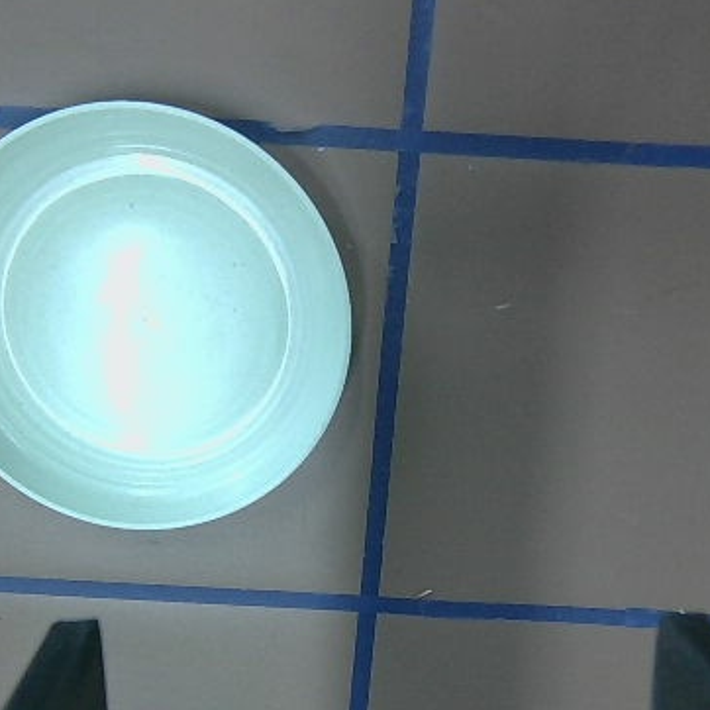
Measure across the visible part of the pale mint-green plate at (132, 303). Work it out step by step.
True size ≈ 19.3 cm
Opposite edges: (135, 102), (135, 526)
Size in pixels = 526 − 102 = 424 px
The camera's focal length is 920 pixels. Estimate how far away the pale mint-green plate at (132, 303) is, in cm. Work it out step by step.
Depth = focal length × true size / size in pixels = 920 × 19.3 / 424 = 41.9 cm
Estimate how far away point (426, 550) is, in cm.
47.5
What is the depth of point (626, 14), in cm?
39.6
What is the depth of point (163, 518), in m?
0.441
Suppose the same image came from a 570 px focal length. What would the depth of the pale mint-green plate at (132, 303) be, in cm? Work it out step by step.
Depth = focal length × true size / size in pixels = 570 × 19.3 / 424 = 25.9 cm
